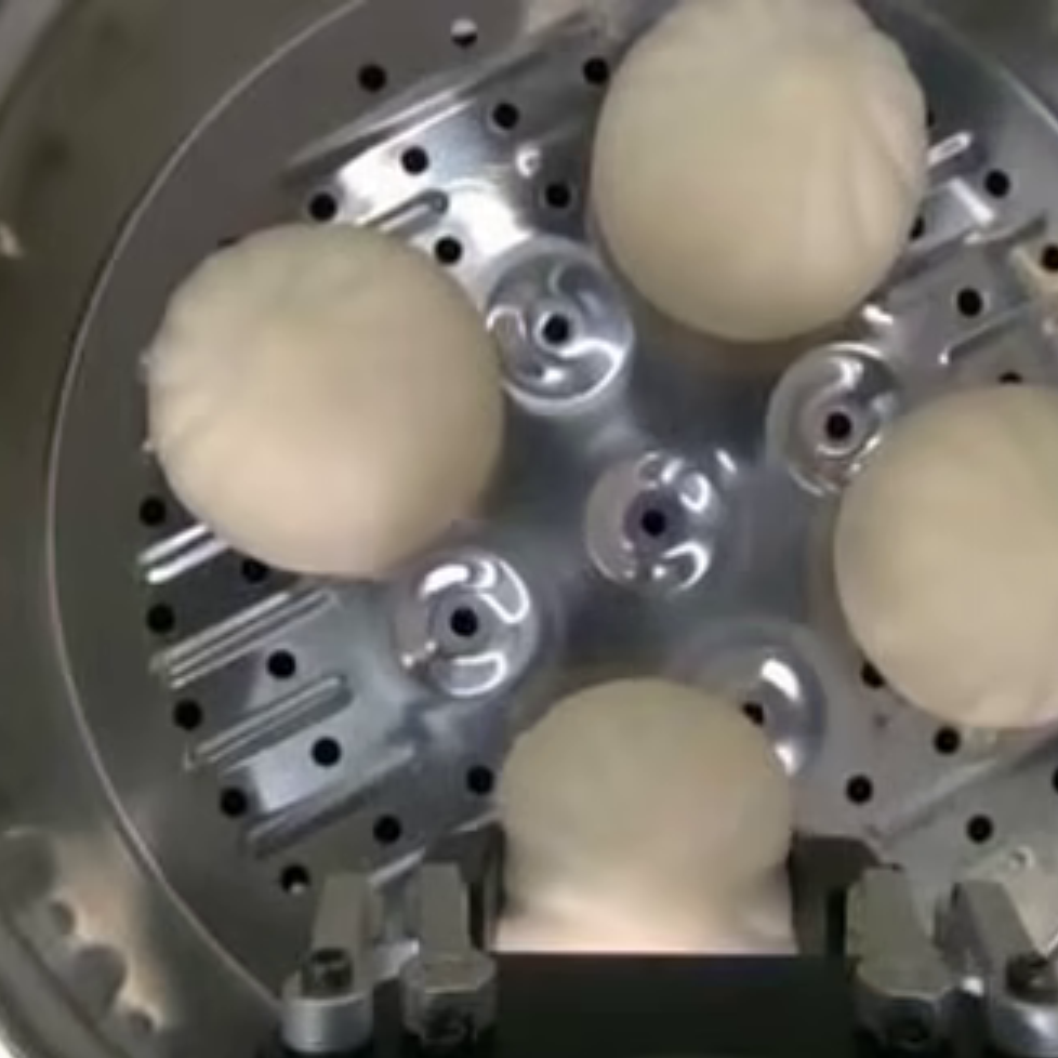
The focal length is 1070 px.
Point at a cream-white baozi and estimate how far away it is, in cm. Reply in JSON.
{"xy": [1004, 537], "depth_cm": 21.3}
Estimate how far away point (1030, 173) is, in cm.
25.8
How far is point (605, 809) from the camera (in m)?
0.23
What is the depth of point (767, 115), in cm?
20.7
